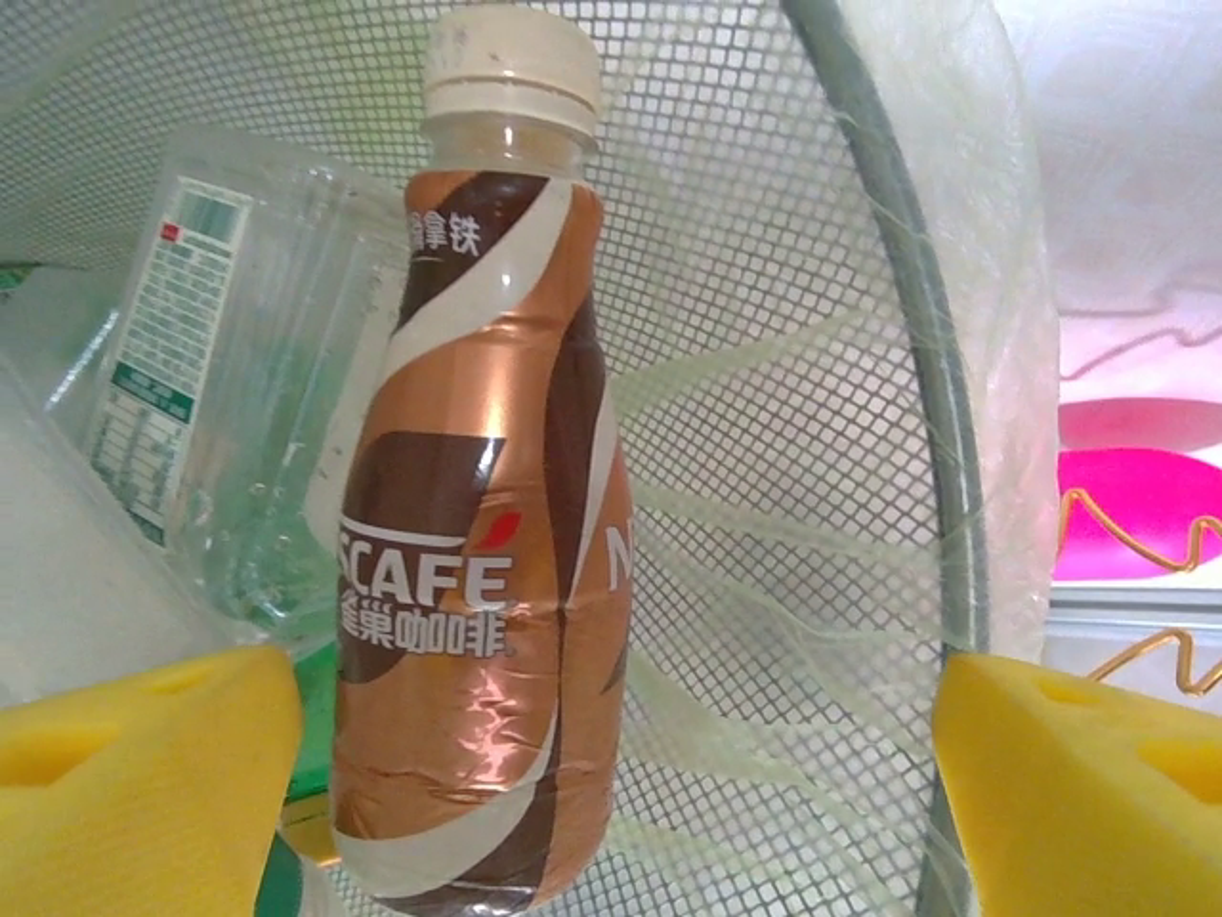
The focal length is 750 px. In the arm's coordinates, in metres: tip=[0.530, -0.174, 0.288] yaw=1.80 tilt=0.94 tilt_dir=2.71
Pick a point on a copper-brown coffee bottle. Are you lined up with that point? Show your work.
Copper-brown coffee bottle: pixel (476, 535)
Spot straight below the gripper: (460, 661)
Offset right in the image: about 0.000 m
Offset up in the image: about 0.022 m
Image right, in the arm's axes = (cos(yaw), sin(yaw)) = (cos(1.80), sin(1.80)) = (-0.227, 0.974)
Image up, in the arm's axes = (-sin(yaw), cos(yaw)) = (-0.974, -0.227)
Move = offset right * image right + offset up * image up = 0.000 * (-0.227, 0.974) + 0.022 * (-0.974, -0.227) = (-0.021, -0.005) m
Goal = tip + move = (0.530, -0.174) + (-0.021, -0.005) = (0.509, -0.179) m
Distance to move = sqrt((-0.021)^2 + (-0.005)^2) = 0.022 m
Lined up (within 0.02 m)? 0.022 >= 0.02, so no
